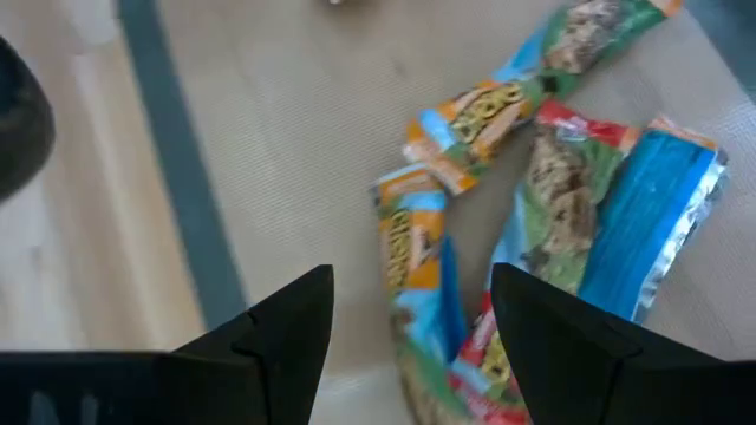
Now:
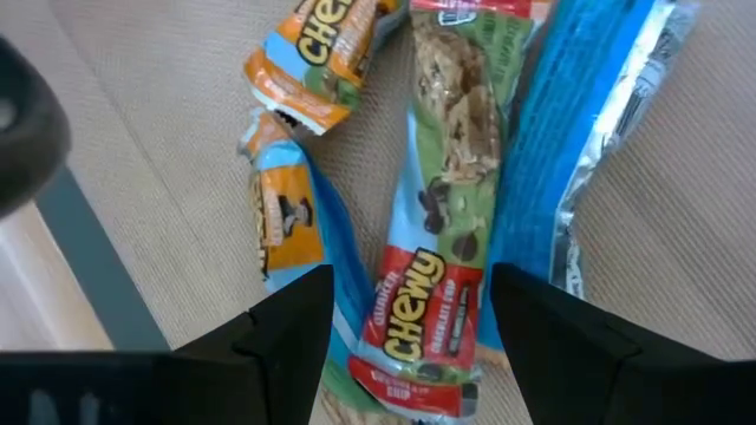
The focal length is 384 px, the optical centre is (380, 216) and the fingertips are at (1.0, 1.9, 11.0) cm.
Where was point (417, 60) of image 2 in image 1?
[534, 158]
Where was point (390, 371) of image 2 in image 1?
[477, 389]
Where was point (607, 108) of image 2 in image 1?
[678, 225]
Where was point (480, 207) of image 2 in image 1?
[573, 274]
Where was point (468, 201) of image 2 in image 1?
[564, 268]
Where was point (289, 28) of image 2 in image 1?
[446, 112]
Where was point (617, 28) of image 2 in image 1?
[685, 172]
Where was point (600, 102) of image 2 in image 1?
[673, 220]
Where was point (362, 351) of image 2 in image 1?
[455, 369]
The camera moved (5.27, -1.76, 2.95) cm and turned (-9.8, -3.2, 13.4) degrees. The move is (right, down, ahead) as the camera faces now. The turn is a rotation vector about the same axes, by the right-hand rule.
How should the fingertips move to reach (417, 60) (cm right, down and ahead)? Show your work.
Same point in image 1: (534, 158)
Lens distortion: small
With the camera's turn undone = (534, 158) rotated by (9.8, 3.2, -13.4) degrees = (541, 46)
Parallax in x = 541 - 417 = 124 px
Pixels from centre = 541 - 380 = 161 px
Depth = (focal length * move right - pixels from centre * move ahead) / parallax = (384 * 5.27 - 161 * 2.95) / 124 = (2023.68 - 474.95) / 124 = 1548.73 / 124 = 12.5 cm
Right of the camera = (x - centre x) * depth / focal length = (417 - 380) * 12.5 / 384 = 1.2 cm
Down from the camera = (y - centre y) * depth / focal length = (60 - 216) * 12.5 / 384 = -5.1 cm
From the fingertips = (right, down, depth) - fingertips = (1.2, -5.1, 12.5) - (1.0, 1.9, 11.0) = (0.2, -7.0, 1.5) cm
Between the fingers? no
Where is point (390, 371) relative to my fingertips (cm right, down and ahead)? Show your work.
Same point in image 1: (477, 389)
Lens distortion: small
With the camera's turn undone = (477, 389) rotated by (9.8, 3.2, -13.4) degrees = (523, 290)
Parallax in x = 523 - 390 = 133 px
Pixels from centre = 523 - 380 = 143 px
Depth = (focal length * move right - pixels from centre * move ahead) / parallax = (384 * 5.27 - 143 * 2.95) / 133 = (2023.68 - 421.85) / 133 = 1601.83 / 133 = 12.0 cm
Right of the camera = (x - centre x) * depth / focal length = (390 - 380) * 12.0 / 384 = 0.3 cm
Down from the camera = (y - centre y) * depth / focal length = (371 - 216) * 12.0 / 384 = 4.8 cm
From the fingertips = (right, down, depth) - fingertips = (0.3, 4.8, 12.0) - (1.0, 1.9, 11.0) = (-0.7, 2.9, 1.0) cm
Between the fingers? no
